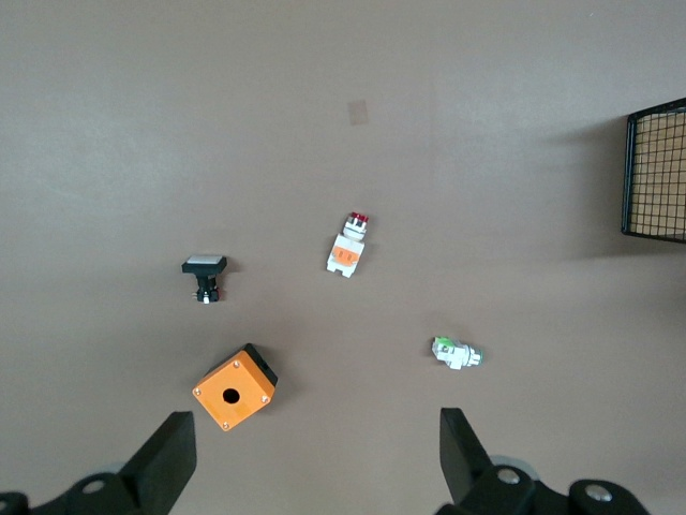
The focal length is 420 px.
the box breadth ... 4in
distance camera to the box ... 21in
